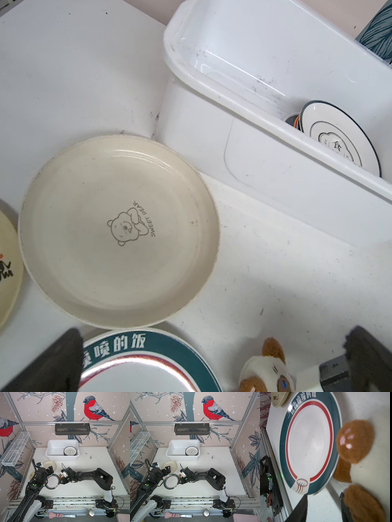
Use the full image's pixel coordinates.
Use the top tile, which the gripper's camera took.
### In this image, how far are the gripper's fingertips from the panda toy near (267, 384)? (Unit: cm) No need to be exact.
20

